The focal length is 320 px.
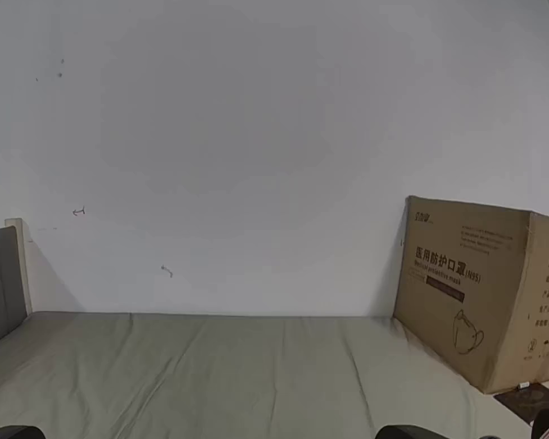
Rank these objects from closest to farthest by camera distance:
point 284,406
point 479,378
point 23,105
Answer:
point 284,406 < point 479,378 < point 23,105

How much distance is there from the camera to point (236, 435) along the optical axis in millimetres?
492

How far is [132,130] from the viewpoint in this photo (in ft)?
3.37

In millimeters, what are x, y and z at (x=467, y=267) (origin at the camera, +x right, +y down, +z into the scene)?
(593, 114, 872)

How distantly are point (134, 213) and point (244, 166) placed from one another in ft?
1.38

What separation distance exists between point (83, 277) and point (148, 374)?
570 mm

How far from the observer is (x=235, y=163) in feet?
3.62

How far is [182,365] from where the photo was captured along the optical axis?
72.6 centimetres

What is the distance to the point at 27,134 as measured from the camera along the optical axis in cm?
94.2

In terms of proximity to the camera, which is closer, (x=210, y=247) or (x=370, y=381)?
(x=370, y=381)

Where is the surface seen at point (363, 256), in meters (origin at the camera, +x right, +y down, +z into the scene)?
(0.350, 0.131, 1.222)

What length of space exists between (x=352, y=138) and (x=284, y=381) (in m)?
0.87

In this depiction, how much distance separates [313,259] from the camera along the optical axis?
1.18 m

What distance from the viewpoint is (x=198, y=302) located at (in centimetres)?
111.2

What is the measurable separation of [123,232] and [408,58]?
130.9cm

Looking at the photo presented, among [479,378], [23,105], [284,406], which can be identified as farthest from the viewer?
[23,105]

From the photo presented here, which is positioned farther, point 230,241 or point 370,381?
point 230,241

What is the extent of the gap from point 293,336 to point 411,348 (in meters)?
0.40

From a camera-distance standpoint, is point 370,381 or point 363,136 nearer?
point 370,381

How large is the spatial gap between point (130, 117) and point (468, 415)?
133.4cm

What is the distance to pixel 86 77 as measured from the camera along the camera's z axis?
97.7 cm

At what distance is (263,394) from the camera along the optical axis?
639 mm

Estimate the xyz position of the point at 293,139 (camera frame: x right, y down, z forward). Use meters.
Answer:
(0.071, -0.285, 1.134)
